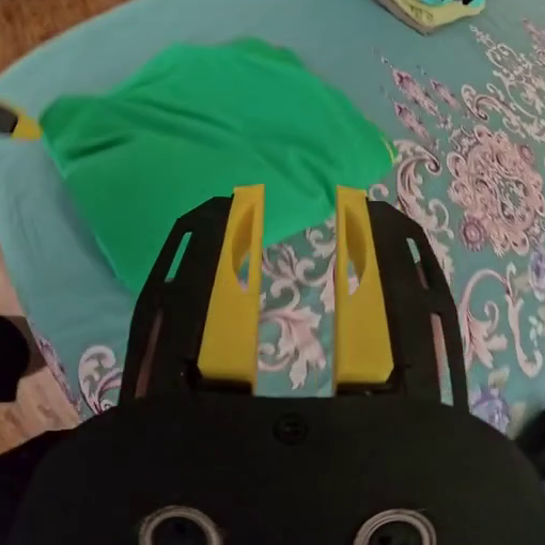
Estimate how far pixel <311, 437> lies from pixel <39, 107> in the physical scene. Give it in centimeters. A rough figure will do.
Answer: ~50 centimetres.
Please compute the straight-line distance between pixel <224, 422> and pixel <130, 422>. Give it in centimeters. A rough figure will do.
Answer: ~2 centimetres.
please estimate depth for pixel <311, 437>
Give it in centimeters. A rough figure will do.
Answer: ~5 centimetres.
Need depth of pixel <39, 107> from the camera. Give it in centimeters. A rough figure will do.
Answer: ~32 centimetres.
